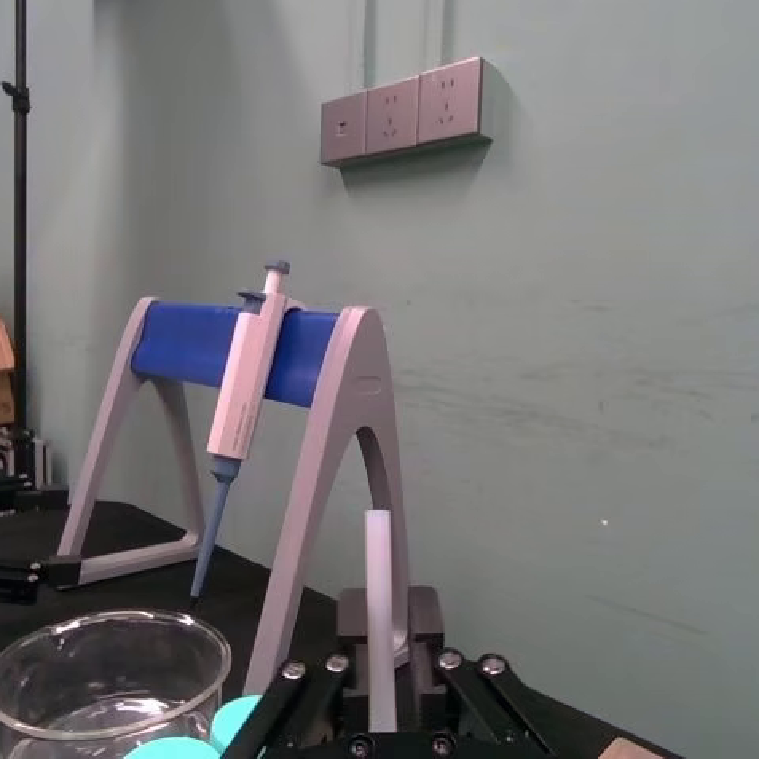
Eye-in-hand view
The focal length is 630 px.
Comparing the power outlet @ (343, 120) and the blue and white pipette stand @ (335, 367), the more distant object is the power outlet.
